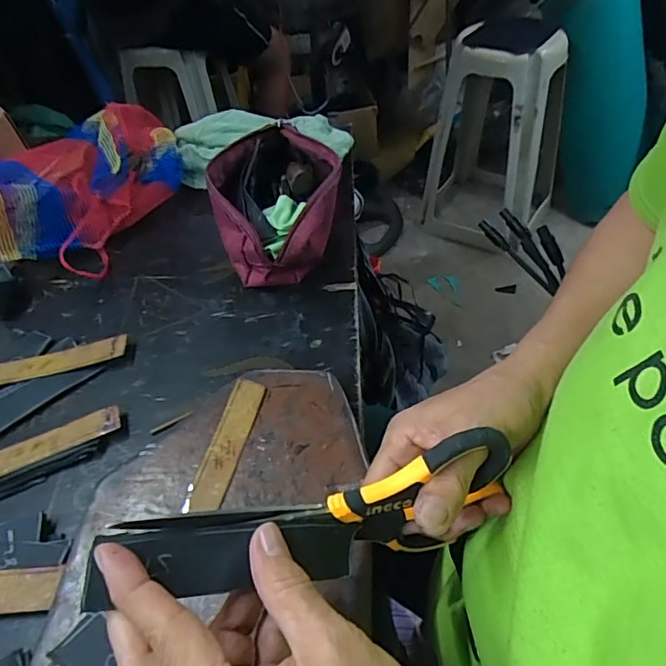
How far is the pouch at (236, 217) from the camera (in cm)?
52.8
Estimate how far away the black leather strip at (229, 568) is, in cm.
23.5
